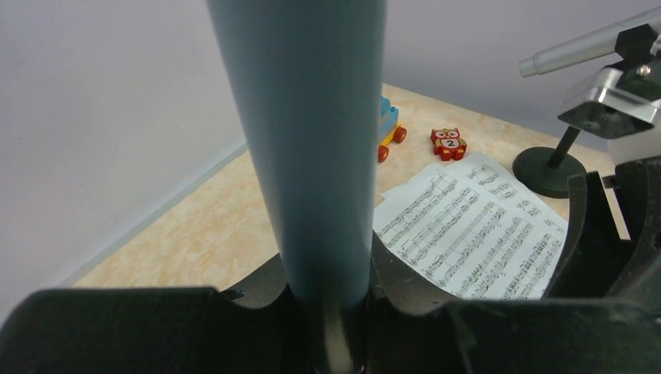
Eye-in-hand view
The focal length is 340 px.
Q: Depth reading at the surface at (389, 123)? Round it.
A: approximately 0.58 meters
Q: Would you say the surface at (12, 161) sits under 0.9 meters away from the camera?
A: yep
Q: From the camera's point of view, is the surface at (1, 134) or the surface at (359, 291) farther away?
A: the surface at (1, 134)
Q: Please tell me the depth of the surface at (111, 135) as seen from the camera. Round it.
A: approximately 0.46 meters
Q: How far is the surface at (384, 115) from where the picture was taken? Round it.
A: approximately 0.56 meters
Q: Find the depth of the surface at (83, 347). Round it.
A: approximately 0.03 meters
